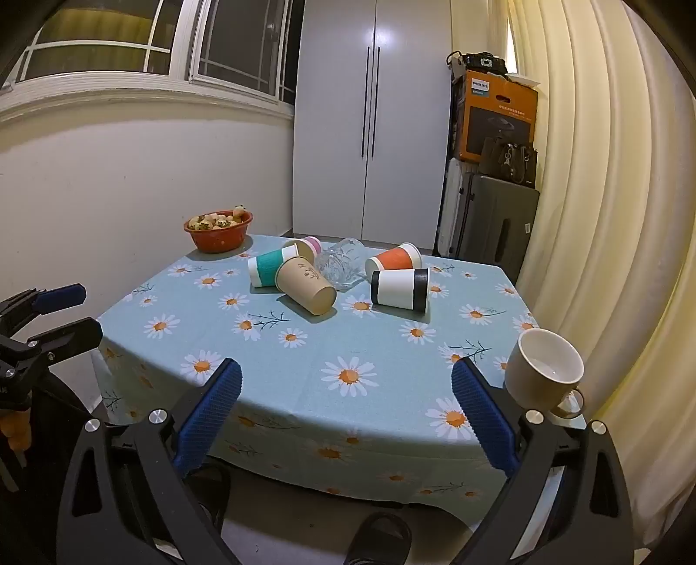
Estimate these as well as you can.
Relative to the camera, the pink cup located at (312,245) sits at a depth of 20.4 inches.
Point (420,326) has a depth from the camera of 15.7 inches.
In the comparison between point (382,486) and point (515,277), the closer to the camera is point (382,486).
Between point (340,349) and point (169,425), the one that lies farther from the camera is point (340,349).
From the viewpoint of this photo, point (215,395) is 3.3 inches away.
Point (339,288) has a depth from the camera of 19.1 inches.
